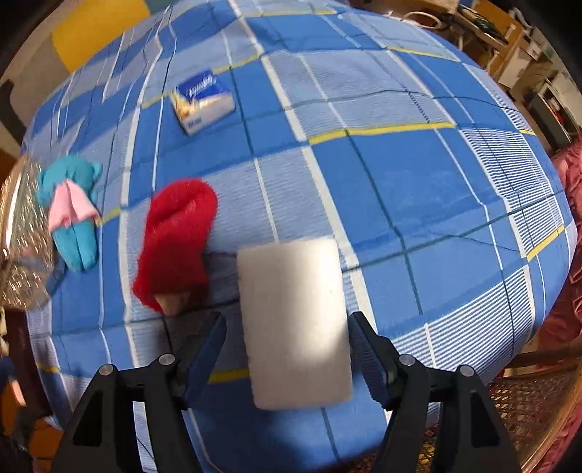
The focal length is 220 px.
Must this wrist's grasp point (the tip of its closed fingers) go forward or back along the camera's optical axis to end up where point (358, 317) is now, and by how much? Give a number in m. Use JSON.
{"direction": "back", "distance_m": 0.025}

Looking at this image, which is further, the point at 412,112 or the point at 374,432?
the point at 412,112

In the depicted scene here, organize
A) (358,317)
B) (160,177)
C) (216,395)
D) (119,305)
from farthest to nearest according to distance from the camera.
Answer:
(160,177), (119,305), (216,395), (358,317)

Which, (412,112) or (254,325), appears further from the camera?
(412,112)

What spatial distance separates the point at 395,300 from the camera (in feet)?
0.42

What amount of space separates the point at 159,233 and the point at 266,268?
77mm

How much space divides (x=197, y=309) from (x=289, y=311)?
0.07 metres

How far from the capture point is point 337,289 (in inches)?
4.37

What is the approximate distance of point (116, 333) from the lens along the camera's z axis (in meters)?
0.14

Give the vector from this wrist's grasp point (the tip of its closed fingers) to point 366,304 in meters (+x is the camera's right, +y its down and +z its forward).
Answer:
(0.049, -0.005, 0.002)

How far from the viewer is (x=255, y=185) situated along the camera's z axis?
15.9 centimetres

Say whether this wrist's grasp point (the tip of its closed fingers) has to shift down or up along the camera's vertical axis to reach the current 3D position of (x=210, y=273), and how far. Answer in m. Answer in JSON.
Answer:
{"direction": "up", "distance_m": 0.023}

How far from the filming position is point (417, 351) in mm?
119

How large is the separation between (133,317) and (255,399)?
115 millimetres

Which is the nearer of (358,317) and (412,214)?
(358,317)

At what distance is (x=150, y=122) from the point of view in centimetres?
19.2

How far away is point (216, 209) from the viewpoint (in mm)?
157

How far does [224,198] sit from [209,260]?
0.05 metres

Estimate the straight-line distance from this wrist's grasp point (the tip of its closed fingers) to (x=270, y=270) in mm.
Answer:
35

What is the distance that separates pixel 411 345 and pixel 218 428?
14.7cm

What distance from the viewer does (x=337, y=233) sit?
14.3 centimetres

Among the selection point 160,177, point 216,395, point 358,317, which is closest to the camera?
point 358,317

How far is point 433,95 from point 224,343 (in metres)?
0.32

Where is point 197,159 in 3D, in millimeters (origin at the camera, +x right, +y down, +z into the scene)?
(-76, -82, 170)

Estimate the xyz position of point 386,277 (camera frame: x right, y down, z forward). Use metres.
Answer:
(0.065, 0.015, 0.133)

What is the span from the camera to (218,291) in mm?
141

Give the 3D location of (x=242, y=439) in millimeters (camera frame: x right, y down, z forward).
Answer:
(-31, 132, 117)
